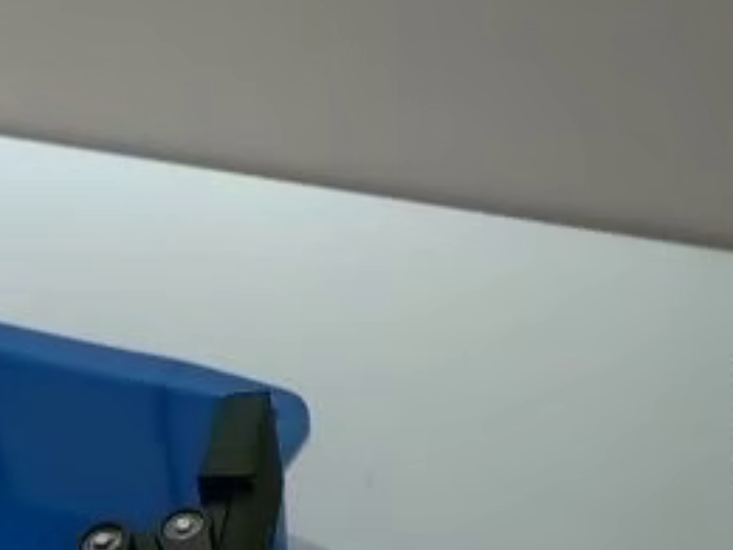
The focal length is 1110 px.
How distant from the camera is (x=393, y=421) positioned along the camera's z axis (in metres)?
0.475

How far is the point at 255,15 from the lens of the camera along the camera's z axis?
60.7 centimetres

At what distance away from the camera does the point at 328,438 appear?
465 mm

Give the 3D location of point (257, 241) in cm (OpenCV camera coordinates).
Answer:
(-5.5, -1.9, 59.1)

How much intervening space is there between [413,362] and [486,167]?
148 millimetres

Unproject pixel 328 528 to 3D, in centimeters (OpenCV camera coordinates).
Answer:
(-1.3, 9.2, 42.5)

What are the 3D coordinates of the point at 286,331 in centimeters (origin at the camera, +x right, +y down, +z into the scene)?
(-3.6, 2.5, 52.8)

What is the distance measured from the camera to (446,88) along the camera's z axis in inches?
23.28

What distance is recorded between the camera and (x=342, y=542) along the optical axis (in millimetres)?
418

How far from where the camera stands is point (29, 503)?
42.8 centimetres

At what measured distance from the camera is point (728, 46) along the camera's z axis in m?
0.526

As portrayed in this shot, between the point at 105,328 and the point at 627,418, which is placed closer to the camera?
the point at 627,418

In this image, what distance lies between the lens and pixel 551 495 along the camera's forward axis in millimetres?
436

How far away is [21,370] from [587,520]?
0.688 ft

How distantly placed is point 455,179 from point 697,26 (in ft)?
0.528

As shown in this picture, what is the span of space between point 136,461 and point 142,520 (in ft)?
0.090

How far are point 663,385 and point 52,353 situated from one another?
256mm

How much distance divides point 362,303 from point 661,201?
0.171 m

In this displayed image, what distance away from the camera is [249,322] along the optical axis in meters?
0.535
